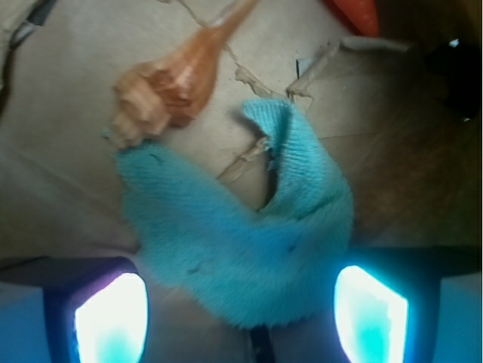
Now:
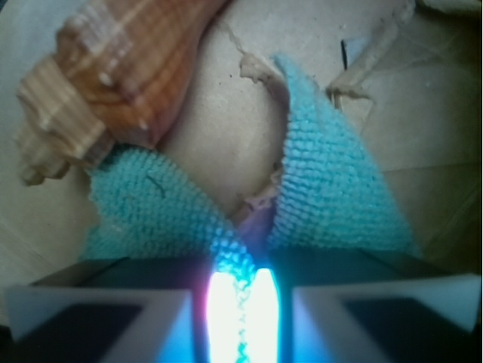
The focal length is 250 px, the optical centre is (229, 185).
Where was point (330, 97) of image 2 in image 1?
[288, 95]
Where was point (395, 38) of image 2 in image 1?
[326, 64]
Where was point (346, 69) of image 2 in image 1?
[298, 78]
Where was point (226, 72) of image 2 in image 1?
[227, 76]
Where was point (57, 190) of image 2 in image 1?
[114, 154]
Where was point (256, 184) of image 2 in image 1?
[244, 146]
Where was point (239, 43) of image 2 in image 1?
[236, 59]
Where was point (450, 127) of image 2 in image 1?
[356, 113]
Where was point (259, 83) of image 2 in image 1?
[247, 84]
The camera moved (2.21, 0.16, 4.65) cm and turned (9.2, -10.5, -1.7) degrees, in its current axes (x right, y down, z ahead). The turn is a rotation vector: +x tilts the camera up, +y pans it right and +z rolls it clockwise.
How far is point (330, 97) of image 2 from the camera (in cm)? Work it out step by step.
In image 1: (288, 95)
Lens distortion: small
Corrected for the turn = (288, 95) rotated by (-9.2, 10.5, 1.7) degrees = (338, 137)
Shift in y = 137 − 97 = 40 px
Pixels from centre = 137 − 185 = -48 px
Depth = (focal length × move down − pixels from centre × move ahead) / shift = (250 × 0.16 − (-48) × 4.65) / 40 = (40 − (-223.2)) / 40 = 263.2 / 40 = 6.6 cm
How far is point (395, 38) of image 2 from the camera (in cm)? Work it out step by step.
In image 1: (326, 64)
Lens distortion: too large to triangulate
Depth ≈ 5.7 cm
